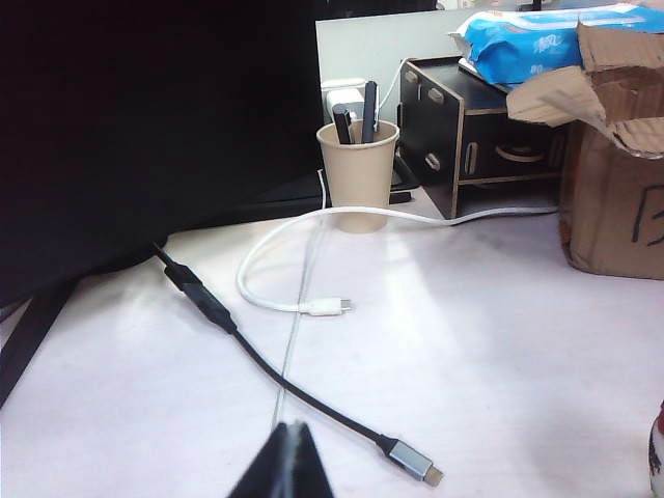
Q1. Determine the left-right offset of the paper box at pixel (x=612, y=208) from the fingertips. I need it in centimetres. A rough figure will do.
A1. Best guess: 21 centimetres right.

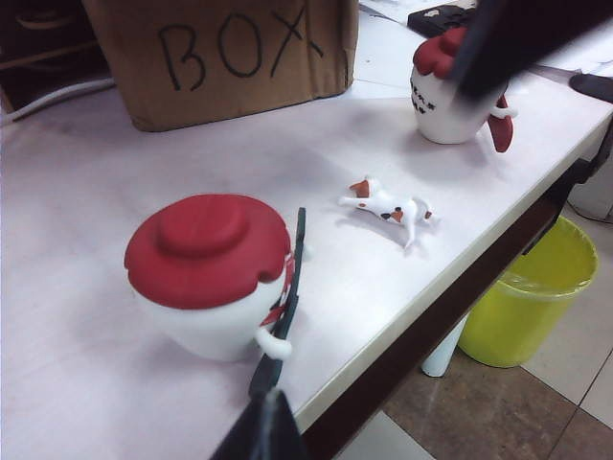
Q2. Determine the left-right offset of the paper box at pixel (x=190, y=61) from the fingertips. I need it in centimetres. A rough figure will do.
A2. Best guess: 9 centimetres left.

